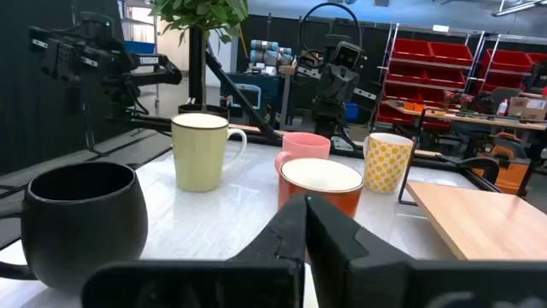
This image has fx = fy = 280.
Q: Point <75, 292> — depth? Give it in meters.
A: The camera is 0.24m from point <75, 292>.
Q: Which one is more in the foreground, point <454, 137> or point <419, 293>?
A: The closer one is point <419, 293>.
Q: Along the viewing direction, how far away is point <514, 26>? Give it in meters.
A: Roughly 3.39m from the viewpoint.
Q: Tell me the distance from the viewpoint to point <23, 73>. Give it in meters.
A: That's 2.13m.
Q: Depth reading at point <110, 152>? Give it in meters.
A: 2.96m from the camera.
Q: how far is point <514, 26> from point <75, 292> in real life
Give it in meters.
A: It's about 4.77m.
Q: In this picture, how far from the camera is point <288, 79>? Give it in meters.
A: 2.87m from the camera.
